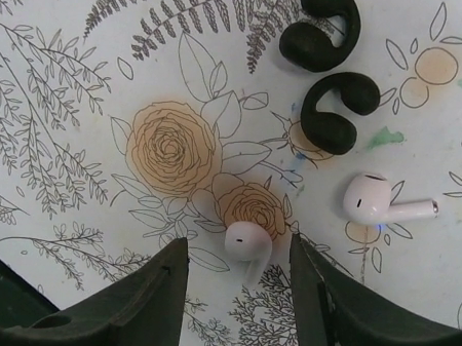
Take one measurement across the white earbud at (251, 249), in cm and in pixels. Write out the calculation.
True size ≈ 2.3 cm
Edge pixels: (235, 222), (264, 270)
Size in pixels = √((264 - 235)² + (270 - 222)²) = 56 px
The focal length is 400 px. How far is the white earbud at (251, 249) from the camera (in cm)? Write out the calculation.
Distance from the camera = focal length × true size / size in pixels = 400 × 2.3 / 56 = 16.4 cm
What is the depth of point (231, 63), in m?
0.143
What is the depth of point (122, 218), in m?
0.179
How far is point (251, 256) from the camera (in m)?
0.155
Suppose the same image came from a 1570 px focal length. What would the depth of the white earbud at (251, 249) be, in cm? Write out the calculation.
Distance from the camera = focal length × true size / size in pixels = 1570 × 2.3 / 56 = 64.5 cm
